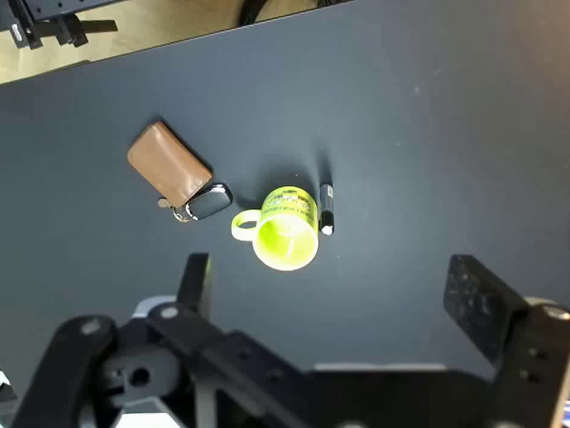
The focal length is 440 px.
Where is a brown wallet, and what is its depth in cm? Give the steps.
Pixel: (162, 158)
Edge pixels: (140, 136), (195, 192)
Size in pixels = √((195 - 140)² + (192 - 136)²) = 78 px
Physical size ≈ 11.1 cm
Distance = focal length × physical size / size in pixels = 440 × 11.1 / 78 = 62.6 cm
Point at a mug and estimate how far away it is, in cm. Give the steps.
Pixel: (282, 236)
Edge pixels: (263, 202), (305, 265)
Size in pixels = √((305 - 263)² + (265 - 202)²) = 76 px
Physical size ≈ 10.5 cm
Distance = focal length × physical size / size in pixels = 440 × 10.5 / 76 = 60.8 cm
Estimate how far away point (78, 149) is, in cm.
67.2
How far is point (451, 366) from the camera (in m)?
0.772
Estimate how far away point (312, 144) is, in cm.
61.8
